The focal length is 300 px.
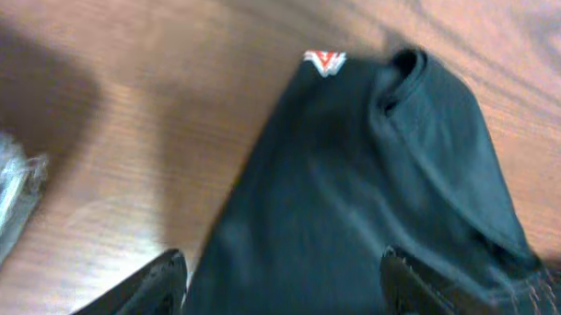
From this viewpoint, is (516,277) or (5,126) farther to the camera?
(516,277)

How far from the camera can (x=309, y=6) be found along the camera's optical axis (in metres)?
0.16

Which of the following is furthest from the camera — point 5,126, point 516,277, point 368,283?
point 516,277

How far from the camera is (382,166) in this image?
0.17 metres

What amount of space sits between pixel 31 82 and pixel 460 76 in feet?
0.74

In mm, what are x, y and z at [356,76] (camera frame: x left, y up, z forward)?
(-42, 45, 165)

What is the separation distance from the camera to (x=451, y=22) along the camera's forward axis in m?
0.18

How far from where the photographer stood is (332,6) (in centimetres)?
16.4

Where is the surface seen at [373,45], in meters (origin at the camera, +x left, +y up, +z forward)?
(-0.053, 0.063, 0.169)

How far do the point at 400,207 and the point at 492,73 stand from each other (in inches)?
4.22

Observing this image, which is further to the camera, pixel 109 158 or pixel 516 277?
pixel 516 277

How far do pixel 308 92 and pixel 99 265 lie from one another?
0.13 metres

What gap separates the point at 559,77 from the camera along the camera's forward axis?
19.9 cm

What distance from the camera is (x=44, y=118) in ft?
0.43

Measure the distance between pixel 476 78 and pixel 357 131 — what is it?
89mm

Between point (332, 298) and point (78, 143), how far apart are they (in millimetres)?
145

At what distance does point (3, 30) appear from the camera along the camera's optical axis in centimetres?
13.0

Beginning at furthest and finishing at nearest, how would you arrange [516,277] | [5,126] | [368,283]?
[516,277]
[368,283]
[5,126]

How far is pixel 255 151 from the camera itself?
15.2 cm

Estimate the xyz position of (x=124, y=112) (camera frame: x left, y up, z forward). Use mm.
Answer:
(72, 21, 139)

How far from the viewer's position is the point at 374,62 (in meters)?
0.17

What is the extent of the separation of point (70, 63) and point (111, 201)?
0.213 ft

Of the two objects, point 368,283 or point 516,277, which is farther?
point 516,277
